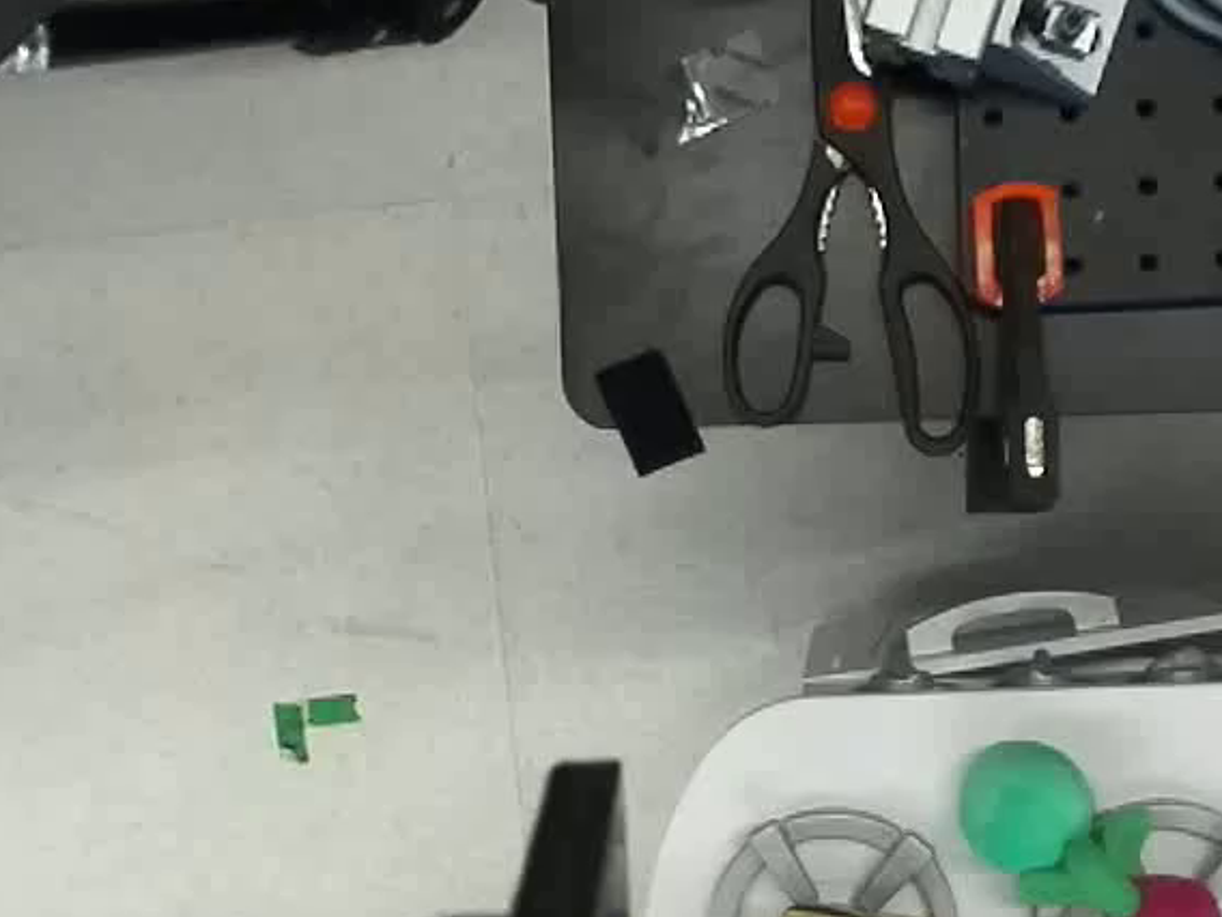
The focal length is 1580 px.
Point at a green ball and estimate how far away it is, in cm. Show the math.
Pixel: (1022, 786)
Edge pixels: (961, 812), (1092, 799)
Apparent span = √((1092 − 961)² + (812 − 799)²) = 132 px
Real span ≈ 6.6 cm
Depth = focal length × real span / apparent span = 1580 × 6.6 / 132 = 79.0 cm
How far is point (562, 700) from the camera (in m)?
1.340
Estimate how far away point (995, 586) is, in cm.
130.9
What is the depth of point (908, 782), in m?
0.844
